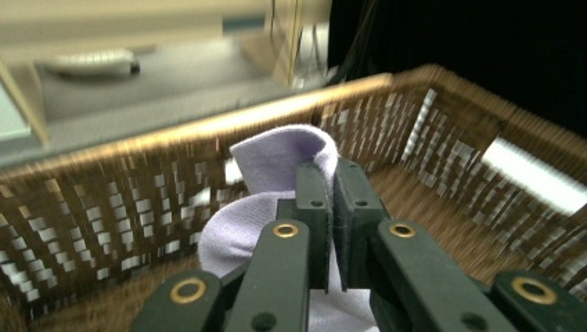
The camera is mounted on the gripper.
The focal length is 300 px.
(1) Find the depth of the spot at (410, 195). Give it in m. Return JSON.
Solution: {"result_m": 0.332}
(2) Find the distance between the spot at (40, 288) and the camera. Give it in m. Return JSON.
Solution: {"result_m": 0.202}
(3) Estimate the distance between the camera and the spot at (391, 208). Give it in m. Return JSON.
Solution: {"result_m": 0.317}
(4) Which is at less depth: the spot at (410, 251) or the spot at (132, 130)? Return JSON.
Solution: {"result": "spot at (410, 251)"}
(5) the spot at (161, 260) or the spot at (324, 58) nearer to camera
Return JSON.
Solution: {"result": "spot at (161, 260)"}
